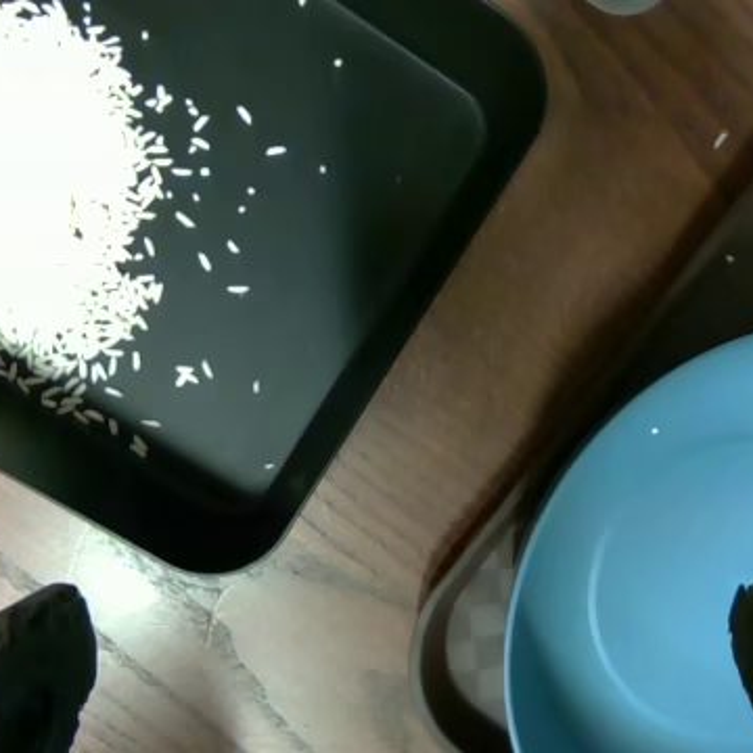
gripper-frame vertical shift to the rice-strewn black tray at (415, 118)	Up: 5.0cm
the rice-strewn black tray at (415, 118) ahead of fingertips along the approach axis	17.3cm
